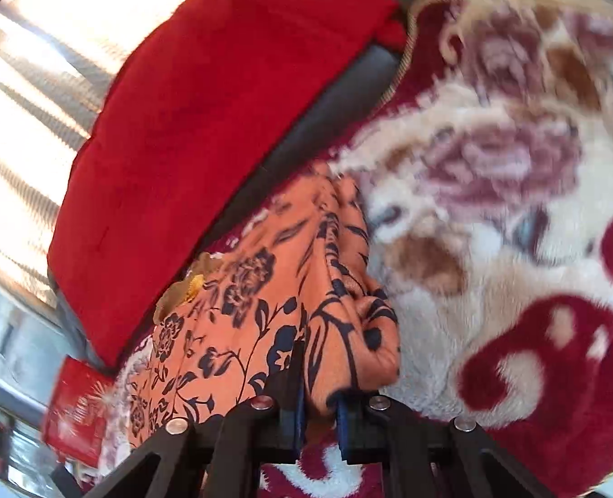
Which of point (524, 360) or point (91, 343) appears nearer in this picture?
point (524, 360)

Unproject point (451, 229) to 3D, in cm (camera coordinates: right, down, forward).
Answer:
(9.7, -1.5, 17.0)

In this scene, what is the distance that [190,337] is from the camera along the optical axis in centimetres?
26.6

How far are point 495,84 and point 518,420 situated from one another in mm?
351

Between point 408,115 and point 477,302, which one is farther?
point 408,115

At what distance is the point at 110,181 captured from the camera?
580 mm

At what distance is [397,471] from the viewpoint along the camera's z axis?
4.6 centimetres

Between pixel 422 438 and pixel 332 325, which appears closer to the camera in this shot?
pixel 422 438

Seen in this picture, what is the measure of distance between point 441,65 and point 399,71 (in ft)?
0.315

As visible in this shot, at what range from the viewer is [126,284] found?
2.051ft

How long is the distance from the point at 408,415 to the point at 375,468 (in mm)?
92

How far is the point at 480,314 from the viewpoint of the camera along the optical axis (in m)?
0.128

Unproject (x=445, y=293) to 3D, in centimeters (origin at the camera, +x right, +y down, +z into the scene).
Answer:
(8.3, 2.5, 15.0)

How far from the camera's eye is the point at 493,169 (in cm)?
17.4

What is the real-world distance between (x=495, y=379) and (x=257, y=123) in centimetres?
50.9

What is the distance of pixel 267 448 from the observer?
6.2 centimetres

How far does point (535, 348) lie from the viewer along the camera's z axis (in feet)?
0.317

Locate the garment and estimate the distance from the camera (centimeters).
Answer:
(267, 317), 18.8 centimeters
